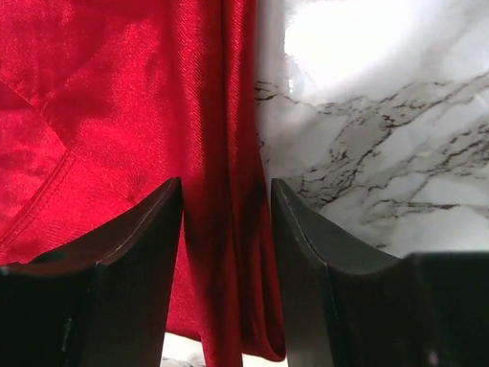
### Is the cloth located at <93, 29> right of the gripper or left of it? Format: JSON
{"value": "left"}

### Would the gripper still be short of the cloth located at <93, 29> after advancing 100 millimeters in the direction it points? Format: JSON
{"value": false}

